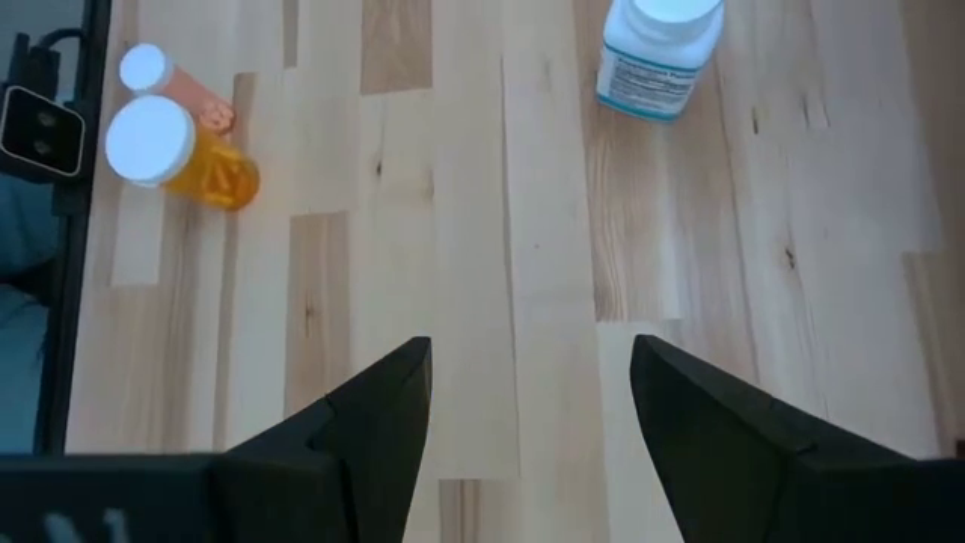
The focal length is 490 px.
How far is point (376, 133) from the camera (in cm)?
29.8
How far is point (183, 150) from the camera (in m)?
0.24
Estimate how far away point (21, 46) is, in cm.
29.6
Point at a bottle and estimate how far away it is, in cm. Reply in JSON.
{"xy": [661, 32], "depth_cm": 20.3}
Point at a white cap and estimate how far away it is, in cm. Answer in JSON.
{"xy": [148, 142], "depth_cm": 24.1}
